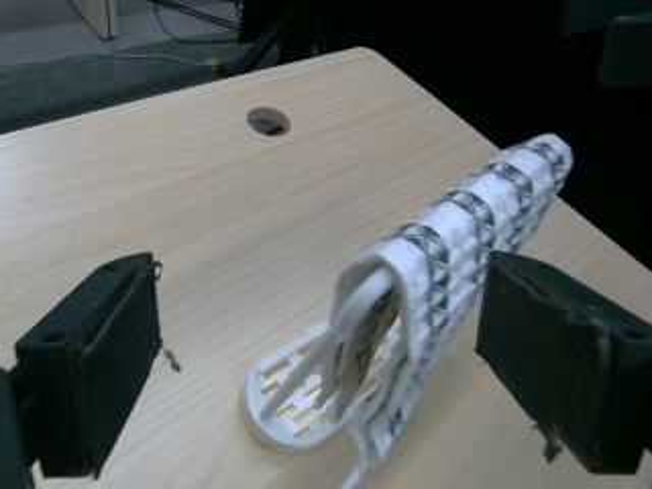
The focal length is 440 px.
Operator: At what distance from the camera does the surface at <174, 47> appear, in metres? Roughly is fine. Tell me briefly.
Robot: It's about 1.57 meters away.
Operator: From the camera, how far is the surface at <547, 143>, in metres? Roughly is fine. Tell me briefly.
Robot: Around 0.22 meters.
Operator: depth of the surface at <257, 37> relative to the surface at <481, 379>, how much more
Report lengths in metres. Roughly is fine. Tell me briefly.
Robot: Around 1.10 meters, I think.
